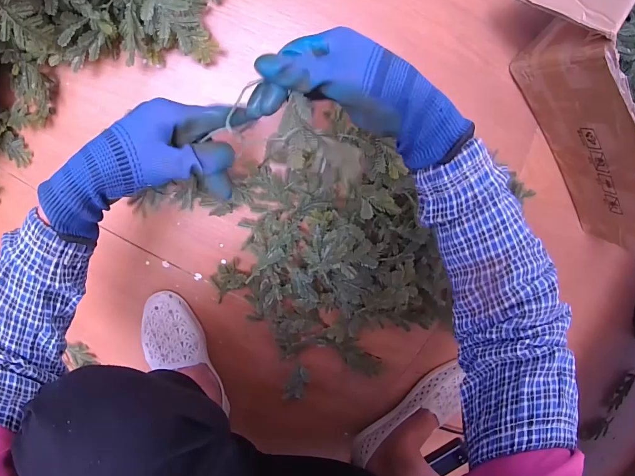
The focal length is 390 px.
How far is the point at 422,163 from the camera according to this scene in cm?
27.6

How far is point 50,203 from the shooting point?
8.82 inches

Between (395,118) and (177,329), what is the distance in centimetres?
39.8

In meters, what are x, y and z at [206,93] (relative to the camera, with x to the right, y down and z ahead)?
(-0.135, -0.183, 0.447)

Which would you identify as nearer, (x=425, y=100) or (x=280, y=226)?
(x=425, y=100)

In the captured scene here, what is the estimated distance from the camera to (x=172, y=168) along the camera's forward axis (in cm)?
26.7

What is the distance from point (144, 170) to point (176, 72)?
0.251 m

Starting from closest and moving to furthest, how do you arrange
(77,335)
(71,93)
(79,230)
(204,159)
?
(79,230) < (204,159) < (71,93) < (77,335)

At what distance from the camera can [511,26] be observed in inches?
17.24

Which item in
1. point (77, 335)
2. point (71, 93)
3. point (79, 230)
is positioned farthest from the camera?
point (77, 335)

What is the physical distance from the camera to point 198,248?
497 mm

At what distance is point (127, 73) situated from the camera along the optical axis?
42.3cm

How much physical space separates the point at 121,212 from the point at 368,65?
1.313 feet

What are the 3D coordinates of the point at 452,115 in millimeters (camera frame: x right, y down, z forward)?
(100, -82, 254)

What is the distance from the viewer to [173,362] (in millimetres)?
493

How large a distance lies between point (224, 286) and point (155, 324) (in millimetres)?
112

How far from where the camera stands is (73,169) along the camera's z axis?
228 mm

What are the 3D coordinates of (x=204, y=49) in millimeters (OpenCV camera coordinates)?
(-124, -219, 395)

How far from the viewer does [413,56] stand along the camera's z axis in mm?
458

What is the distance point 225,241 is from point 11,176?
1.178 feet

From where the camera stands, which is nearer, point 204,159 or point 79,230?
point 79,230

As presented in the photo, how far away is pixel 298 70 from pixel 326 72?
0.020 meters
